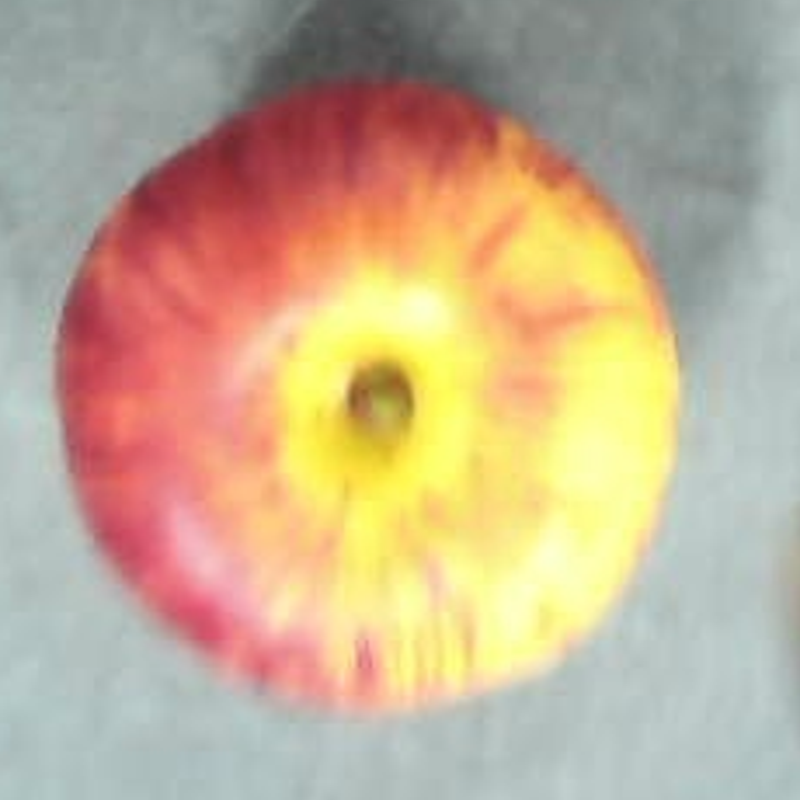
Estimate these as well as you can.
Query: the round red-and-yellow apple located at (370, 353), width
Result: 0.071 m
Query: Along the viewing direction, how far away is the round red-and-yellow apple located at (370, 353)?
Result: 0.173 m
